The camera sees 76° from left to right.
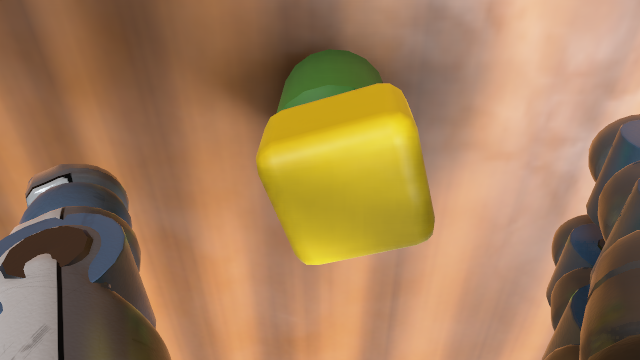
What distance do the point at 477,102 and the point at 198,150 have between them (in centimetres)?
11.3

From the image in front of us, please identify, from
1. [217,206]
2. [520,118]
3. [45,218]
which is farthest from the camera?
[217,206]

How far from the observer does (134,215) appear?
0.625 feet

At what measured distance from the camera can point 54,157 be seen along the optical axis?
0.174 metres

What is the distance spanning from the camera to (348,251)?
0.335 feet

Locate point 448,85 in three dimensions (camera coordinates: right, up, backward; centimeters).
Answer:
(4.8, 3.5, -15.2)

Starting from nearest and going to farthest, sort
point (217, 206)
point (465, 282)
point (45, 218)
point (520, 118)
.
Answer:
1. point (45, 218)
2. point (520, 118)
3. point (217, 206)
4. point (465, 282)

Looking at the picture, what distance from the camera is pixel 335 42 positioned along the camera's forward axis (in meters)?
0.145

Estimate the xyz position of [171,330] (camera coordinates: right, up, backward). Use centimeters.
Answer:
(-8.7, -8.8, -23.8)

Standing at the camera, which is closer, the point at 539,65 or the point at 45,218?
the point at 45,218

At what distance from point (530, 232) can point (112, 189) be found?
0.574 ft

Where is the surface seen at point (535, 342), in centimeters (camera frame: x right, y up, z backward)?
(12.4, -9.4, -23.4)

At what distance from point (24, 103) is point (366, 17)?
0.137 metres

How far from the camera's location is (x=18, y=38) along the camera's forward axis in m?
0.147

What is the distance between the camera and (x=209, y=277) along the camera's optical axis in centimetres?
21.2

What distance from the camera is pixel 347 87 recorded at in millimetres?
116

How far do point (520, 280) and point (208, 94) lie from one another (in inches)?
6.89

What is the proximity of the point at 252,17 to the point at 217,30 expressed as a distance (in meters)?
0.014

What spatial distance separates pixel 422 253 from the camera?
0.652ft

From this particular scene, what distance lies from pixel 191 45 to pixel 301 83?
49 mm

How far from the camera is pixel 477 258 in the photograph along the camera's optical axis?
20.0 centimetres

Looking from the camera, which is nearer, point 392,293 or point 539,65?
point 539,65

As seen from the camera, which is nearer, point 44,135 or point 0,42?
point 0,42
